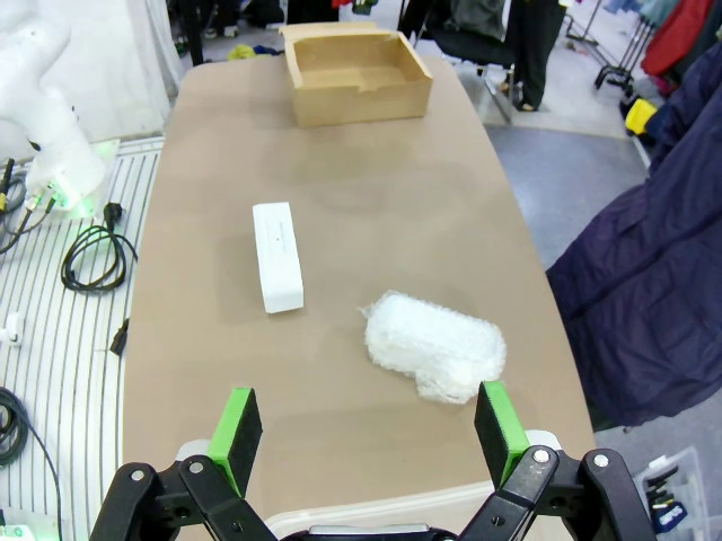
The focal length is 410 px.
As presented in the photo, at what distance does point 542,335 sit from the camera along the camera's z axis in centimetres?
52.7

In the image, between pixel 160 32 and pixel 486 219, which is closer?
pixel 486 219

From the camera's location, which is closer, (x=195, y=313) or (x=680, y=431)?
(x=195, y=313)

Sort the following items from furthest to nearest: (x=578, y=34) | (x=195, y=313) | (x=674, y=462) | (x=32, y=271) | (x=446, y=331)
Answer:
(x=578, y=34), (x=674, y=462), (x=32, y=271), (x=195, y=313), (x=446, y=331)

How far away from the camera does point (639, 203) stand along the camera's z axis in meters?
0.519

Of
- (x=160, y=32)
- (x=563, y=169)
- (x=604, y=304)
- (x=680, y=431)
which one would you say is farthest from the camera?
(x=563, y=169)

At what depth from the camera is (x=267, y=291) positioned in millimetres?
459

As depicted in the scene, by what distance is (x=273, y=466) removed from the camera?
0.422 meters

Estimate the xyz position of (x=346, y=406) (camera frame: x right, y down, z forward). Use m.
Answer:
(-0.017, 0.146, 0.465)

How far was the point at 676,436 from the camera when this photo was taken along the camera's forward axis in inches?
52.24

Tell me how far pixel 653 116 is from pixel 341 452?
287.2 cm

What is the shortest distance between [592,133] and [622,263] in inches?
89.17

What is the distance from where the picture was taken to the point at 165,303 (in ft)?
1.667

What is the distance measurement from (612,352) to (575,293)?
0.420ft

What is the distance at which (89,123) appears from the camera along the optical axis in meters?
1.644

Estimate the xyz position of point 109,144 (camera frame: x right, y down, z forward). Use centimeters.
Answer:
(-59.9, -32.4, 81.5)

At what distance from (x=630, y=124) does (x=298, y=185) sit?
9.179 ft

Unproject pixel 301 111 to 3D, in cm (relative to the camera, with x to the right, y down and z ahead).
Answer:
(-10.2, -28.9, 65.6)

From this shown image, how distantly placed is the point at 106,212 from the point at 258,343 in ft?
1.557

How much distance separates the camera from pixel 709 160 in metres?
0.363

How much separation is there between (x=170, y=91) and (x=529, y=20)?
2.047m

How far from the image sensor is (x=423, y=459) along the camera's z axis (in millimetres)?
439

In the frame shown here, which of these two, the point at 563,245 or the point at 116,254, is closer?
the point at 116,254
